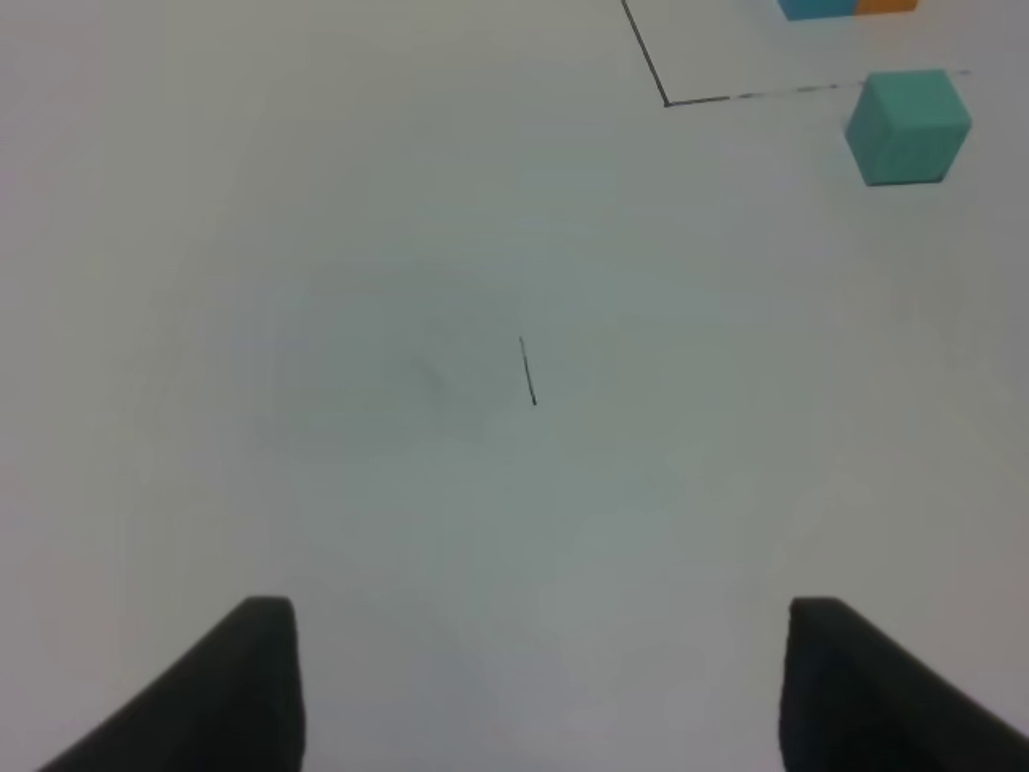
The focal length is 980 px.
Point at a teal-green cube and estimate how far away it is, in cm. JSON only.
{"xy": [909, 127], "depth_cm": 43.6}
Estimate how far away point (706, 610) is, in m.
0.350
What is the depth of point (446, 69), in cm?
50.4
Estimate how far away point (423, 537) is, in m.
0.363
